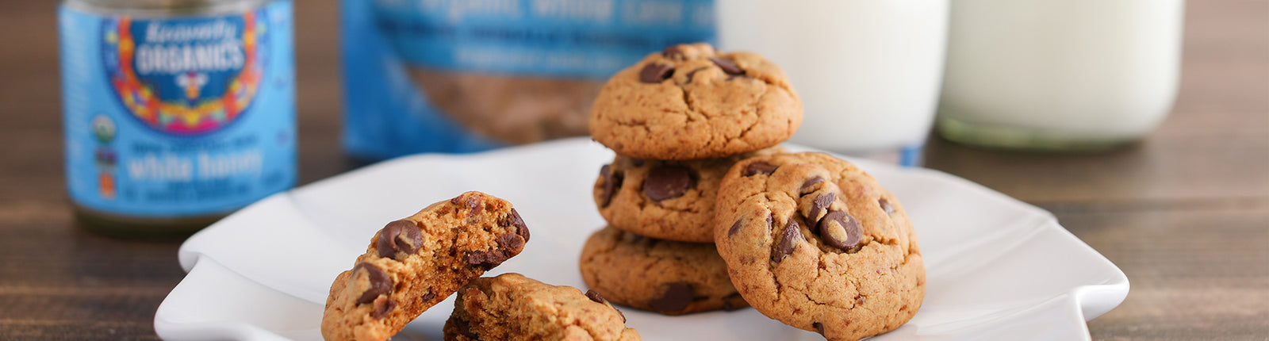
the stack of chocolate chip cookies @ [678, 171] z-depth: 45.9 cm
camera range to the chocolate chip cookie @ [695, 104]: 44.6 cm
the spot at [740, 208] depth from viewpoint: 43.1 cm
